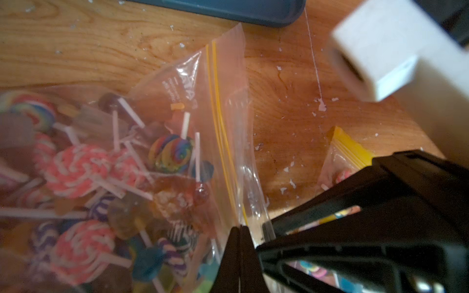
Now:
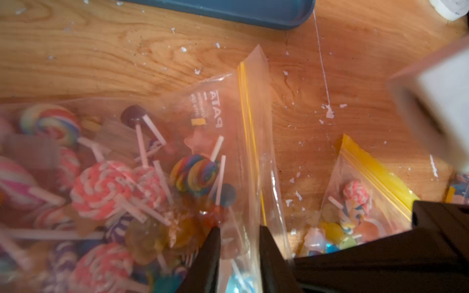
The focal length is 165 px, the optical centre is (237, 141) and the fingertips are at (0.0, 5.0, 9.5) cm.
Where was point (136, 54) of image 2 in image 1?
[137, 49]
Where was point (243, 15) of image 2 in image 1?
[237, 13]
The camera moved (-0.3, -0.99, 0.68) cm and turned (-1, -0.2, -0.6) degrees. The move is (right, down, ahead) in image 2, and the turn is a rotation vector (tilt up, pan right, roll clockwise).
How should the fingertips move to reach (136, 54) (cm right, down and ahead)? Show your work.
Match in image 1: (137, 49)
Lens distortion: small, but non-square pixels can throw off triangulation
Depth by eye ≈ 11.3 cm
Right of the camera ≈ -6.9 cm
Down from the camera ≈ -5.6 cm
Offset = (right, down, depth) - fingertips = (-6.9, -5.6, 11.3) - (0.0, 5.0, 9.5) = (-6.9, -10.6, 1.8) cm
Between the fingers? no
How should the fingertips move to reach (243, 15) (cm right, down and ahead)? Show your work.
Match in image 1: (237, 13)
Lens distortion: small
Without the rotation = (237, 13) rotated by (1, 0.2, 0.6) degrees = (239, 8)
Shift in y = 8 - 15 = -7 px, too small to triangulate
Depth by eye ≈ 13.4 cm
Right of the camera ≈ 0.5 cm
Down from the camera ≈ -9.6 cm
Offset = (right, down, depth) - fingertips = (0.5, -9.6, 13.4) - (0.0, 5.0, 9.5) = (0.5, -14.6, 3.9) cm
Between the fingers? no
